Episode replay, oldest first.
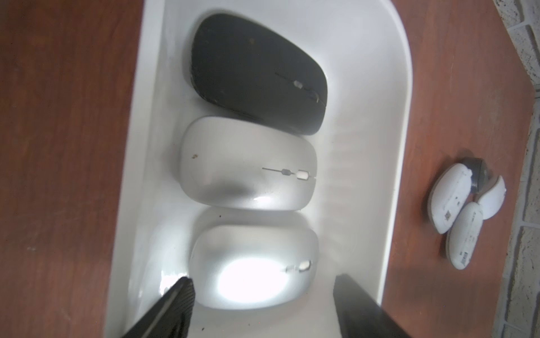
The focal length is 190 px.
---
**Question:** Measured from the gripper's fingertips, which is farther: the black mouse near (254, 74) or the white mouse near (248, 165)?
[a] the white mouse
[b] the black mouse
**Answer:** [b] the black mouse

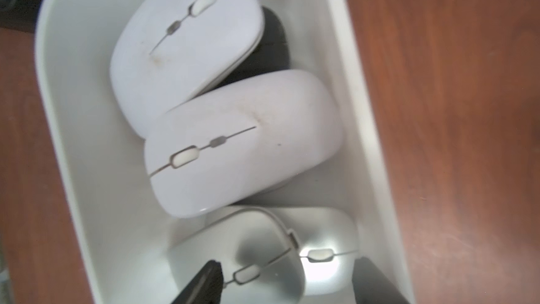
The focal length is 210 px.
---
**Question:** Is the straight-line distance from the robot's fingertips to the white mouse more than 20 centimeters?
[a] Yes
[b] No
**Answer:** [b] No

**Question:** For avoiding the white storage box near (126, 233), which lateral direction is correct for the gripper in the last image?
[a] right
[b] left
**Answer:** [a] right

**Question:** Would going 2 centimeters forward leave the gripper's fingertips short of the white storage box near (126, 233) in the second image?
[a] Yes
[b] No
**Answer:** [a] Yes

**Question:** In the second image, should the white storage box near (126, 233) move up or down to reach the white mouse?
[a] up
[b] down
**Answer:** [a] up

